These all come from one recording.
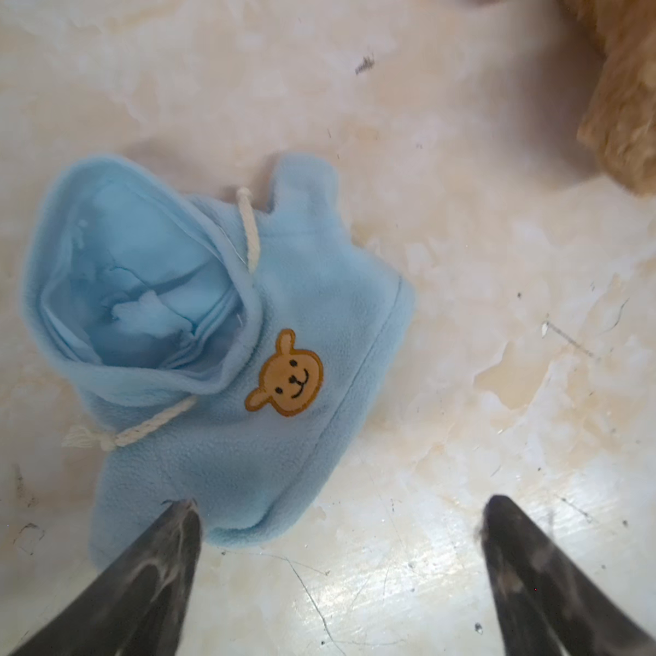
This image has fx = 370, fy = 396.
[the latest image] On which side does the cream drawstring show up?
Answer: Left.
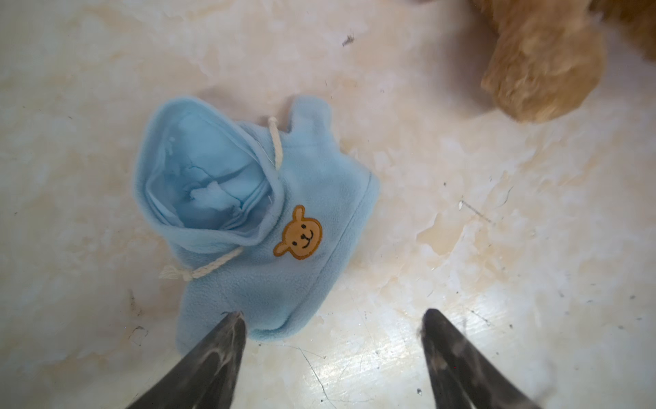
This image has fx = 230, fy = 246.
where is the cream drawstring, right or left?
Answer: Left.
